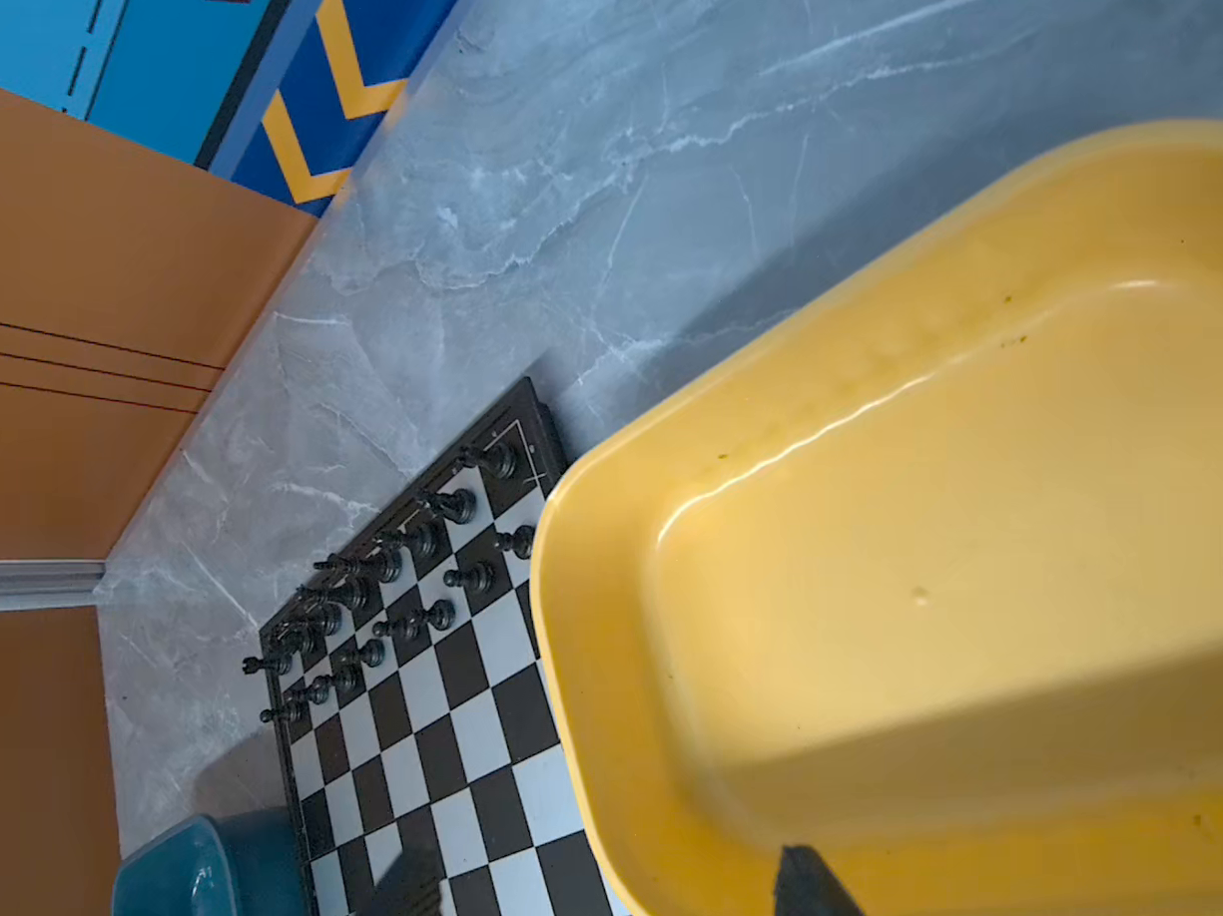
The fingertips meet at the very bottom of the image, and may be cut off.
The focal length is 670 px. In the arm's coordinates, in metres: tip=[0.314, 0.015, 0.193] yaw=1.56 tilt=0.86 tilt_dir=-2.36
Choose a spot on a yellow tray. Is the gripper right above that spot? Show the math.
Yellow tray: at (1067, 542)
Spot straight below the gripper: (927, 696)
Error right in the picture: about 0.042 m
Error up in the picture: about 0.047 m
Picture right, in the arm's axes = (cos(yaw), sin(yaw)) = (cos(1.56), sin(1.56)) = (0.011, 1.000)
Picture up, in the arm's axes = (-sin(yaw), cos(yaw)) = (-1.000, 0.011)
Move = error right * picture right + error up * picture up = 0.042 * (0.011, 1.000) + 0.047 * (-1.000, 0.011) = (-0.047, 0.043) m
Goal = tip + move = (0.314, 0.015) + (-0.047, 0.043) = (0.267, 0.058) m
Distance to move = sqrt((-0.047)^2 + 0.043^2) = 0.064 m
Lined up (within 0.02 m)? 0.064 >= 0.02, so no
